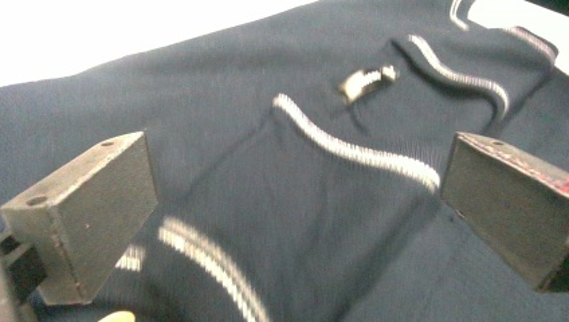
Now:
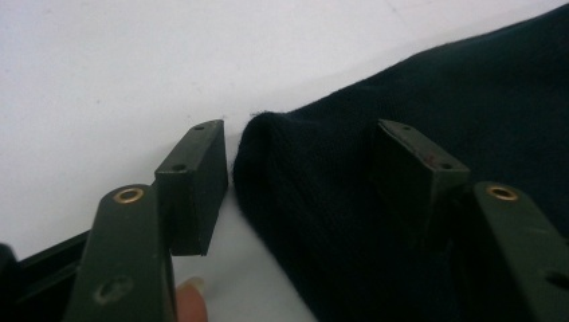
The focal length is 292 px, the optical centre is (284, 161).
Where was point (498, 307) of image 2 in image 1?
on the gripper
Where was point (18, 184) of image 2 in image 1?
out of view
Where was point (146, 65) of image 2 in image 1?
out of view
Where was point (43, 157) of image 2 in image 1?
out of view
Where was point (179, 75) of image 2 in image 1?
out of view
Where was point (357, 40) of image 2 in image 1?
[70, 69]
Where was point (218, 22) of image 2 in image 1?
out of view
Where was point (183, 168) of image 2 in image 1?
on the gripper
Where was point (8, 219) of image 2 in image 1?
out of view
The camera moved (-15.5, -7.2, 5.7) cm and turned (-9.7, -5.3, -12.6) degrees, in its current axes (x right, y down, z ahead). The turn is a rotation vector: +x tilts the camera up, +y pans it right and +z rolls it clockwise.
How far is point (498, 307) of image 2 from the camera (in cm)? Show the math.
In image 1: it moves with the camera, so can't triangulate
Depth by eye ≈ 5.6 cm
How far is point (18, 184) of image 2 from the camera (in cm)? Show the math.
In image 1: out of view, so can't triangulate
Depth by eye ≈ 9.6 cm
